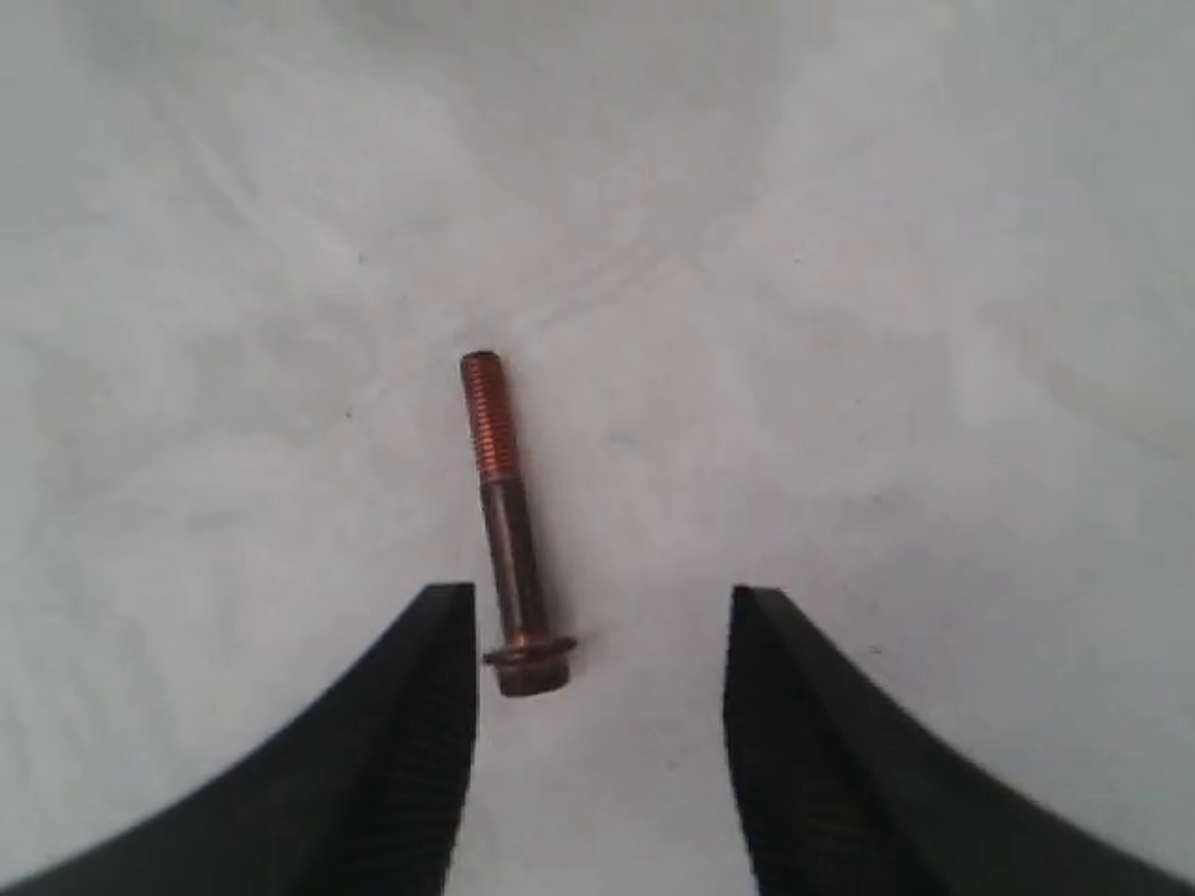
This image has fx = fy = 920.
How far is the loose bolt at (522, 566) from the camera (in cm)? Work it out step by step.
Actual span ≈ 6.7 cm
Endpoints: (507, 375), (533, 695)
Span in the image = √((533 - 507)² + (695 - 375)²) = 321 px
Depth = focal length · actual span / span in the image = 920 · 6.7 / 321 = 19.2 cm
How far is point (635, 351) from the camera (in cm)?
20.1
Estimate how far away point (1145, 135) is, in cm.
20.5
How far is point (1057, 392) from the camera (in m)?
0.20
